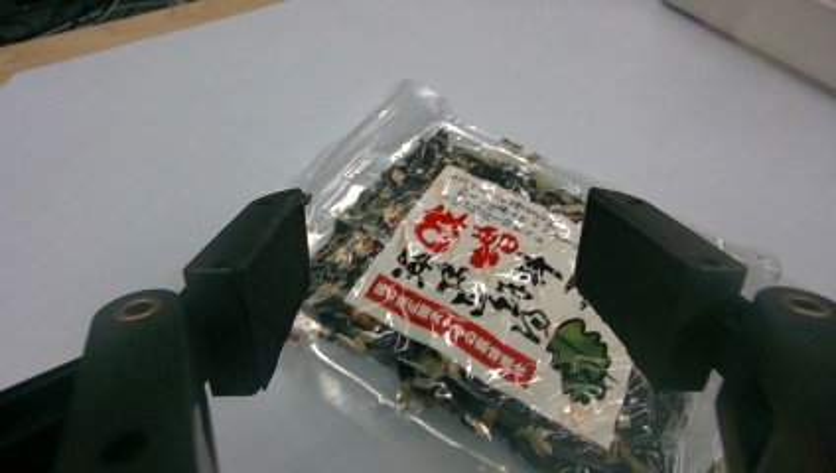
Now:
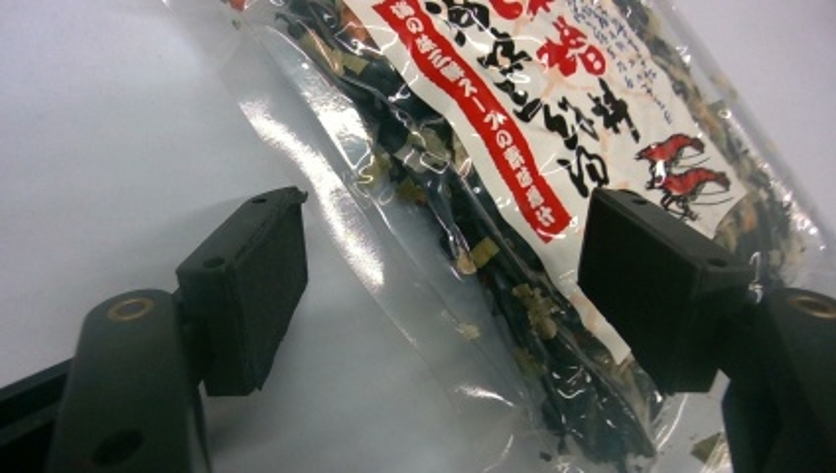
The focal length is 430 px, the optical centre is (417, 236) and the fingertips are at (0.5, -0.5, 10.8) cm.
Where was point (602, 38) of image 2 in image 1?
[508, 222]
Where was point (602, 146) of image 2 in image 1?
[536, 301]
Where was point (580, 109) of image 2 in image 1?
[512, 283]
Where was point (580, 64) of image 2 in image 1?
[500, 251]
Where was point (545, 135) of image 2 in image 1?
[496, 315]
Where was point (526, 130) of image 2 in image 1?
[483, 321]
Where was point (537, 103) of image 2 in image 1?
[482, 297]
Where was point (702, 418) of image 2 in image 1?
[702, 454]
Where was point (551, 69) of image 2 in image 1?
[483, 268]
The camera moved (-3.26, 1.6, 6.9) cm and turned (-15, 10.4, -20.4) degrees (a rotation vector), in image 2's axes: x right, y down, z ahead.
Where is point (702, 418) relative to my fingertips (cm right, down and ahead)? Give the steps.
In image 1: (702, 454)
Lens distortion: small
With the camera's turn undone = (702, 454) rotated by (15, -10.4, 20.4) degrees = (522, 374)
Shift in x = 522 - 702 = -180 px
Pixels from centre = 522 - 417 = 105 px
Depth = (focal length * move right - pixels from centre * move ahead) / shift = (430 * (-3.26) - 105 * 6.9) / (-180) = (-1401.8 - 724.5) / (-180) = -2126.3 / (-180) = 11.8 cm
Right of the camera = (x - centre x) * depth / focal length = (702 - 417) * 11.8 / 430 = 7.8 cm
Down from the camera = (y - centre y) * depth / focal length = (418 - 236) * 11.8 / 430 = 5.0 cm
Offset = (right, down, depth) - fingertips = (7.8, 5.0, 11.8) - (0.5, -0.5, 10.8) = (7.3, 5.5, 1.0) cm
Between the fingers? no
